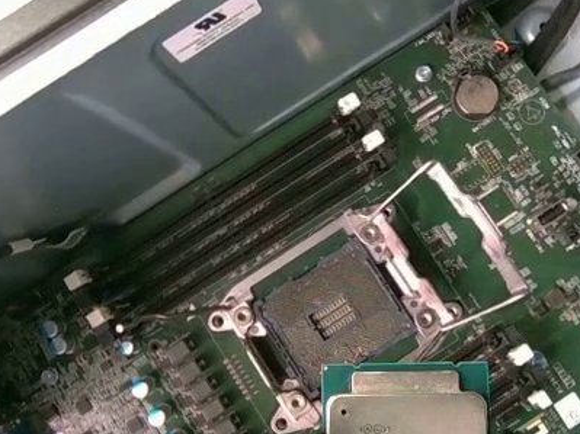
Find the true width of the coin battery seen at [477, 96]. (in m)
about 0.022 m
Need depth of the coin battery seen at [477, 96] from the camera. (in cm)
about 27.1 cm
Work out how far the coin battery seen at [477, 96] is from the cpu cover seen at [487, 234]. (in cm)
about 6.5 cm
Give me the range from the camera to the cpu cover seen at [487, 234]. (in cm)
about 26.8 cm
